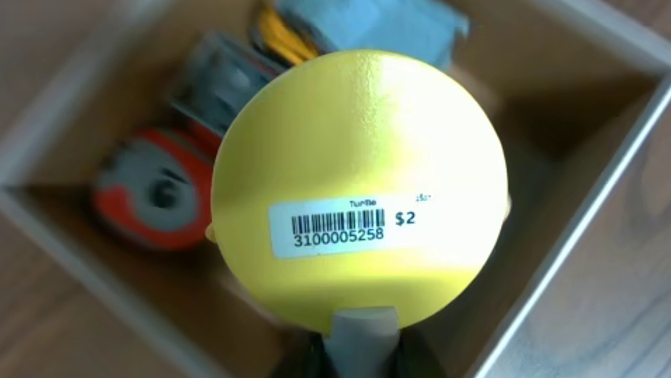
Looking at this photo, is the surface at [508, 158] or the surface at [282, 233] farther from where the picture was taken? The surface at [508, 158].
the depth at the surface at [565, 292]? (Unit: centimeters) 24 cm.
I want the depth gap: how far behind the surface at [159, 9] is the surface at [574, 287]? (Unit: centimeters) 4 cm.
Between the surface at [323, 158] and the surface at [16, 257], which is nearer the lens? The surface at [323, 158].
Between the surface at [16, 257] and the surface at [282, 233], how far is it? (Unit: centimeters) 26 cm.
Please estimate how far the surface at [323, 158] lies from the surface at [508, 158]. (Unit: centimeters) 20 cm.
